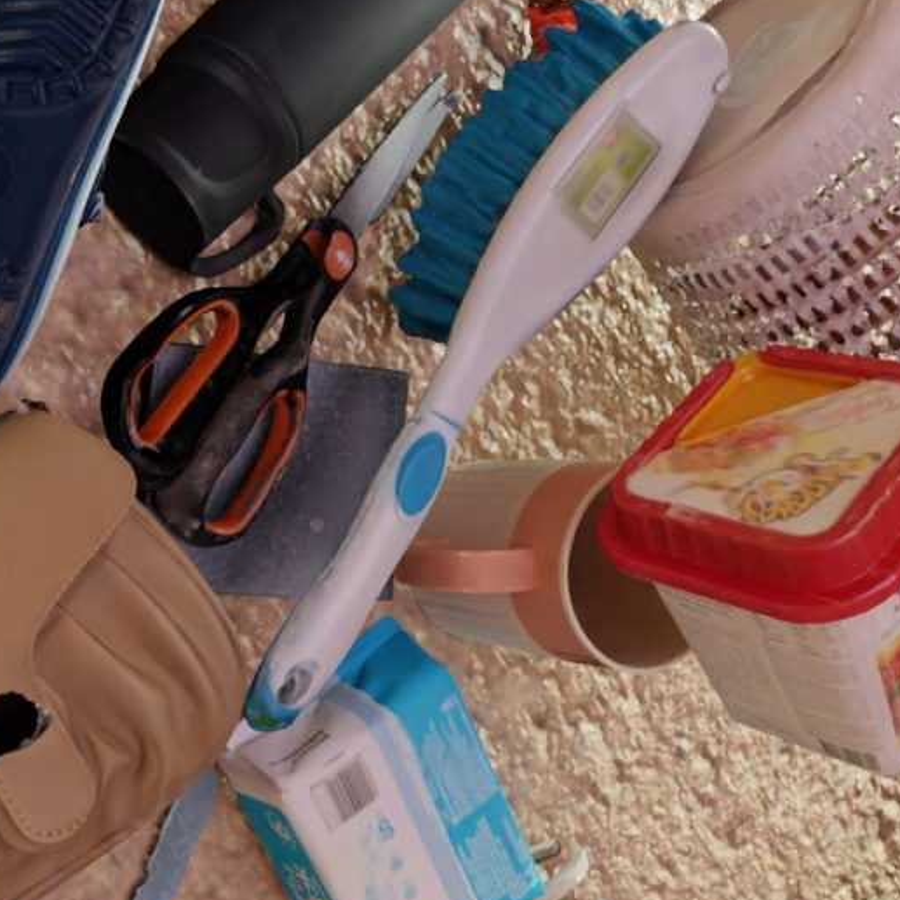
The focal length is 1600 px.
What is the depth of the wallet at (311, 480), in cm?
63.2
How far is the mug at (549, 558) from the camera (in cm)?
64.2
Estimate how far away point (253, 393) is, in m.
0.587
